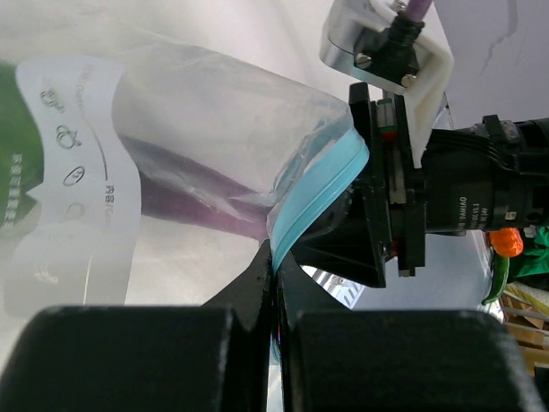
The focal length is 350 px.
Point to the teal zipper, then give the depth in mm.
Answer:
[321,186], 125 mm

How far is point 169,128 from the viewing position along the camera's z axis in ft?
0.873

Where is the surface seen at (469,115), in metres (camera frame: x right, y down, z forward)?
(0.369, -0.170, 0.651)

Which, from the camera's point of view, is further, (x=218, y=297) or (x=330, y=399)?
(x=218, y=297)

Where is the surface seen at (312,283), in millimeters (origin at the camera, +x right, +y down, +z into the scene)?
(11, 22, 98)

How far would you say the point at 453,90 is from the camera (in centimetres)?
63.7

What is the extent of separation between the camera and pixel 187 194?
275 mm

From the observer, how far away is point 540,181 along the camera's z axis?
0.170 metres

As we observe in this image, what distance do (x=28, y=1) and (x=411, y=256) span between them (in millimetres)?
278

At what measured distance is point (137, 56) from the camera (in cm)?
26.1

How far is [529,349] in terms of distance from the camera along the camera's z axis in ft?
11.611

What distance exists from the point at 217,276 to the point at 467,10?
1.846ft

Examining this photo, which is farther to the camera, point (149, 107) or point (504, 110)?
point (504, 110)

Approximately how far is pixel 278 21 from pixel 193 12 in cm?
10.2

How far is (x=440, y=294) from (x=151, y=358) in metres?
0.700

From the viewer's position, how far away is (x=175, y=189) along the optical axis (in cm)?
27.1

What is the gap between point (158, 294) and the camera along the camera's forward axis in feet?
0.905

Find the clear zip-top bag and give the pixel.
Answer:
(212, 113)

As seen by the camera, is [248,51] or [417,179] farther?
[248,51]
